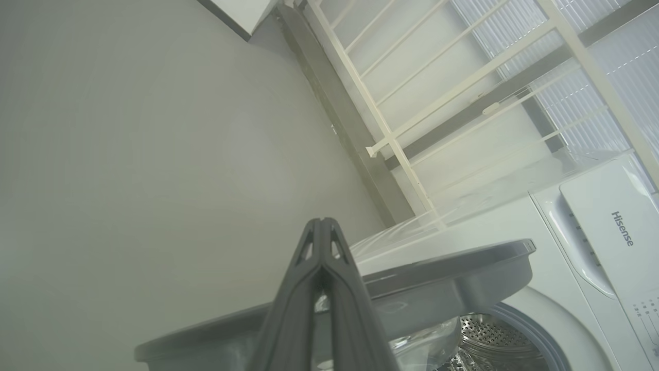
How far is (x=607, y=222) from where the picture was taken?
0.328 m

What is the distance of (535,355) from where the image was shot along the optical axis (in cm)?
45.5
